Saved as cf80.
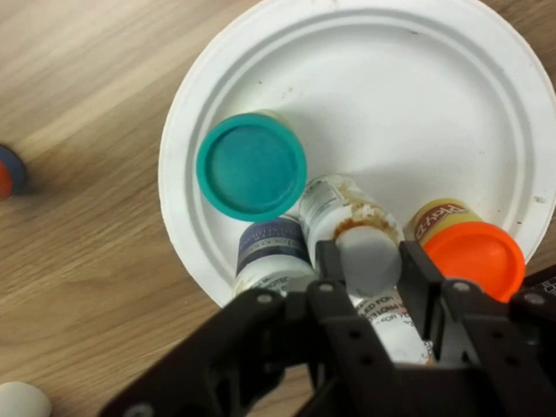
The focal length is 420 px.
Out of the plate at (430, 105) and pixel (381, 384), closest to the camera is pixel (381, 384).
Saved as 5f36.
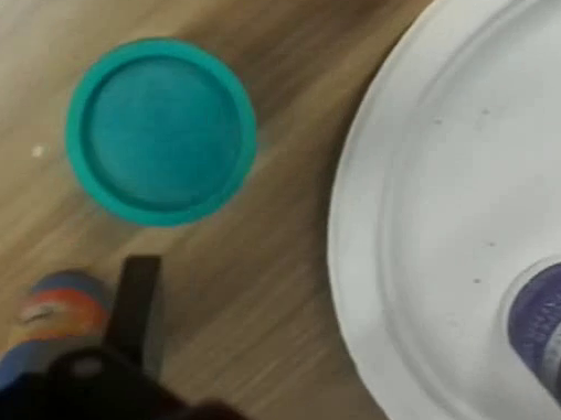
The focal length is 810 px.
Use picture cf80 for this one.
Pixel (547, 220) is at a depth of two hundred thirty-three millimetres.
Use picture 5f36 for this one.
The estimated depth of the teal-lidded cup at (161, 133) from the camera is two hundred fifteen millimetres.
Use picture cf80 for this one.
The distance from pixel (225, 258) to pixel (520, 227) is one hundred seventy-six millimetres.
